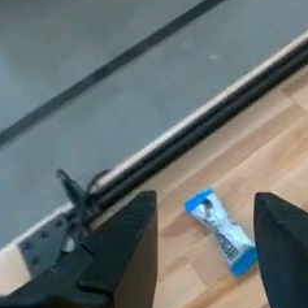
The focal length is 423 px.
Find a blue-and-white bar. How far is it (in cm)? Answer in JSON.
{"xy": [220, 232], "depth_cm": 41.5}
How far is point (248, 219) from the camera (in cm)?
43.6
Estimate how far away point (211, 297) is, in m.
0.404
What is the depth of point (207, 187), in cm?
46.8
